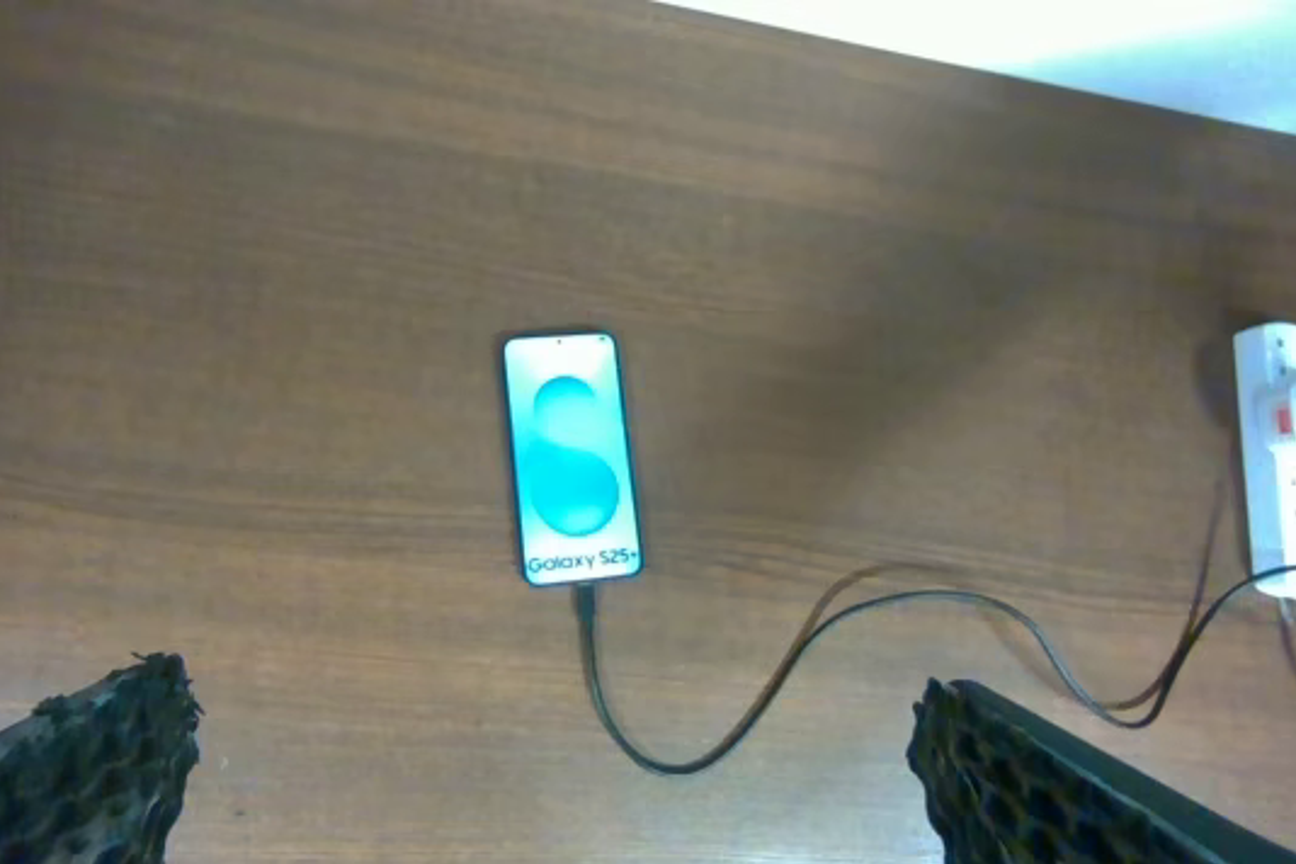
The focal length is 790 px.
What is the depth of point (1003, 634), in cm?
53.9
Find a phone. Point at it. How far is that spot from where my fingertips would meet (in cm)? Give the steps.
Where the fingertips would meet: pixel (561, 716), depth ≈ 9.5 cm
Phone: pixel (576, 496), depth ≈ 49.6 cm
Ahead = object depth - fingertip depth = 49.6 - 9.5 = 40.1 cm
Right of the fingertips ≈ 0.5 cm
Down from the fingertips ≈ 0.3 cm
Total distance = √(ahead² + right² + down²) = √(40.1² + 0.5² + 0.3²) = 40.1 cm
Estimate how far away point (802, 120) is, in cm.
59.0
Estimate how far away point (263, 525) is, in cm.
46.6
